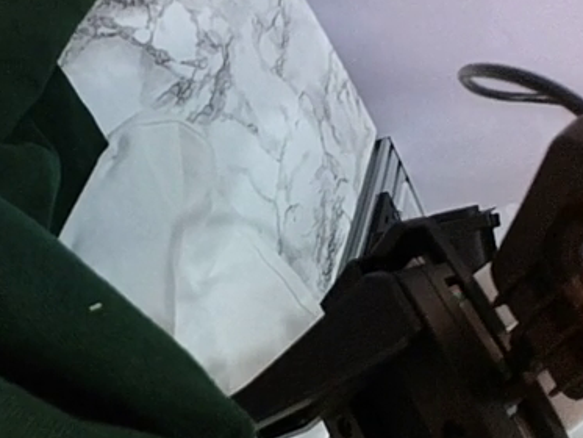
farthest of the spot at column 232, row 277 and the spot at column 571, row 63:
The spot at column 571, row 63
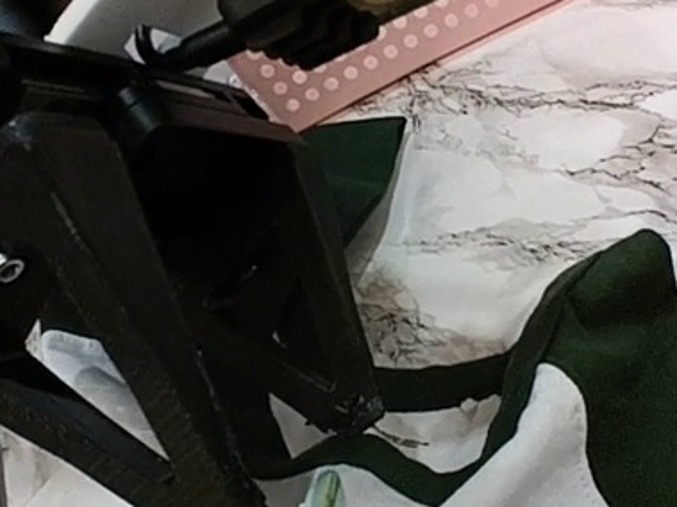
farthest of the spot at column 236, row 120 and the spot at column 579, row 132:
The spot at column 579, row 132
